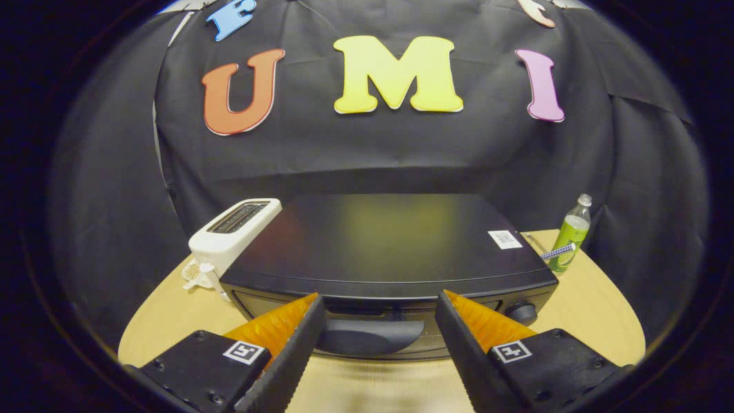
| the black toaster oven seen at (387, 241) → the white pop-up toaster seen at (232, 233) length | 25.2 cm |
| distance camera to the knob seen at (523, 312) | 15.2 cm |
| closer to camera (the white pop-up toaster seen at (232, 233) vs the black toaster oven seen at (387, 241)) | The black toaster oven |
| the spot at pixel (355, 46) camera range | 49.1 cm |
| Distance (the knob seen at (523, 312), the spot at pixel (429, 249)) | 13.0 cm |
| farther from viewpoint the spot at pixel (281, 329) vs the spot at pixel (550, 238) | The spot at pixel (550, 238) |
